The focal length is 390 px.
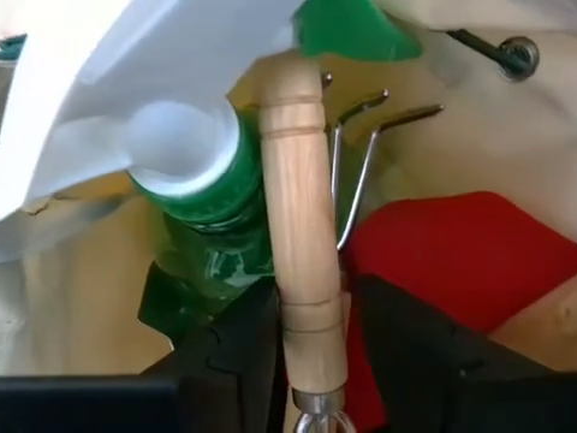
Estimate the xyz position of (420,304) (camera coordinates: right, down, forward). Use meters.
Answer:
(0.028, 0.019, 0.083)

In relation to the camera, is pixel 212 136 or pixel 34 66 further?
pixel 212 136

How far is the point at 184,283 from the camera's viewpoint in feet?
0.396

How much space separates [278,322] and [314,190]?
33 millimetres

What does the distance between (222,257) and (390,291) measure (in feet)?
0.156

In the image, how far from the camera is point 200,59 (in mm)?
68

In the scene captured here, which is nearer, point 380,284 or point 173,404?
point 173,404

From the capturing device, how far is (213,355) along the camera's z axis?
6.3 cm

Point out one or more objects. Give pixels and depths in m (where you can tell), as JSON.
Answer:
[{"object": "red glove", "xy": [456, 251]}, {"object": "wooden-handled rake", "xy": [299, 181], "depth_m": 0.093}]

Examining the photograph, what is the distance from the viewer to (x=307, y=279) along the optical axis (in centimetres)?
9.4

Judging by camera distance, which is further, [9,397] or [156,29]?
[156,29]

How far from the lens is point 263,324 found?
0.078 metres

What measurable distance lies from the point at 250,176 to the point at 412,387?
57 mm

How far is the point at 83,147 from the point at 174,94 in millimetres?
18

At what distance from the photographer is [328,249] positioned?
0.096m

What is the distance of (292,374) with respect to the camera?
98 millimetres

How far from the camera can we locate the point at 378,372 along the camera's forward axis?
0.091 metres

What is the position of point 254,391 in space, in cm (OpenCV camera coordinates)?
(-0.6, 3.1, 6.9)
